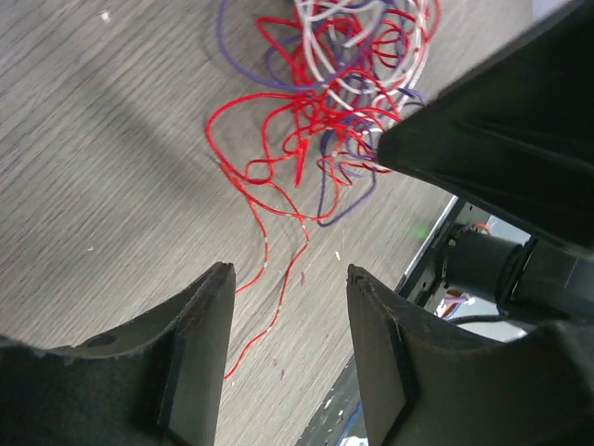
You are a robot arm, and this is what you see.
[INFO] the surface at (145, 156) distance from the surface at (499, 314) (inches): 12.2
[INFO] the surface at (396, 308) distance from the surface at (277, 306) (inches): 6.0
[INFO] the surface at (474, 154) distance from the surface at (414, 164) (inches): 0.9
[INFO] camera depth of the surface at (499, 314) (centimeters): 31.7
